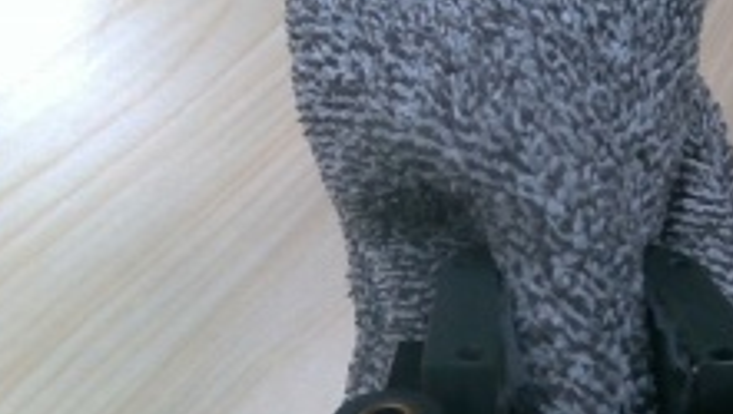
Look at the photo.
> Compute the norm of the vector from the spot at pixel column 674, row 57 to the spot at pixel column 61, row 107.
A: 492 millimeters B: 228 millimeters
B: 228 millimeters
> i need the depth for the spot at pixel column 625, row 299
A: 73 millimeters B: 367 millimeters C: 214 millimeters D: 125 millimeters
A: 73 millimeters
> Is the spot at pixel column 61, row 107 further away from the camera than the spot at pixel column 674, row 57?
A: Yes B: No
A: Yes
> depth of the spot at pixel column 333, row 306
A: 217 millimeters B: 417 millimeters
A: 217 millimeters
